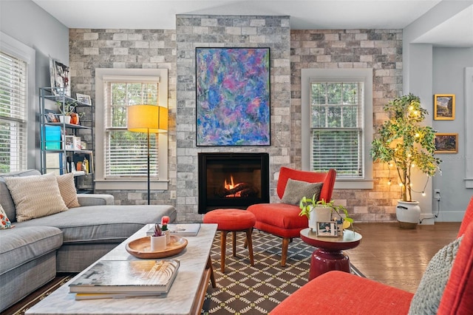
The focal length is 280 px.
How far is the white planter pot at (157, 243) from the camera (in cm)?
156.6
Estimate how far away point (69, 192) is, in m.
3.04
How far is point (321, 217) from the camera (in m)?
2.12
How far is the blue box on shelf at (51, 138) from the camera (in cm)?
368.9
